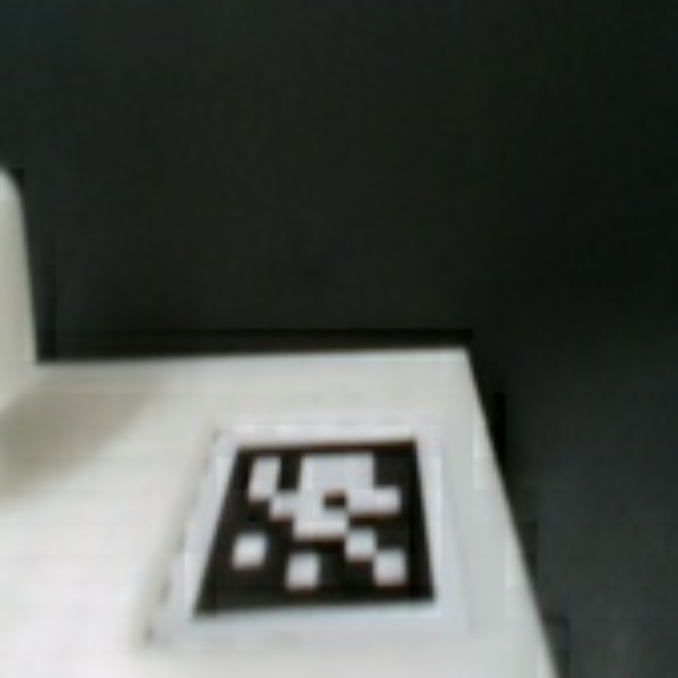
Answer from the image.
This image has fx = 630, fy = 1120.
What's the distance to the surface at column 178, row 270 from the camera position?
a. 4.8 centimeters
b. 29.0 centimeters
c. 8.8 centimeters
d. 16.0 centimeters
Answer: c.
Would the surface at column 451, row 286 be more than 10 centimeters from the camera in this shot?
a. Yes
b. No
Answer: b.
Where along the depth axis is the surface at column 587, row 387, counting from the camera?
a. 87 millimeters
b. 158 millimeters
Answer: a.
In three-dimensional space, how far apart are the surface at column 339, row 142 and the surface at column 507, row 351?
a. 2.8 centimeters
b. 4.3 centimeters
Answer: a.
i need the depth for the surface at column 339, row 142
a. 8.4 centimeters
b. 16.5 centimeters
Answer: a.
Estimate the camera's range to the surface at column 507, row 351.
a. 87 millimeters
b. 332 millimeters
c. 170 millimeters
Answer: a.
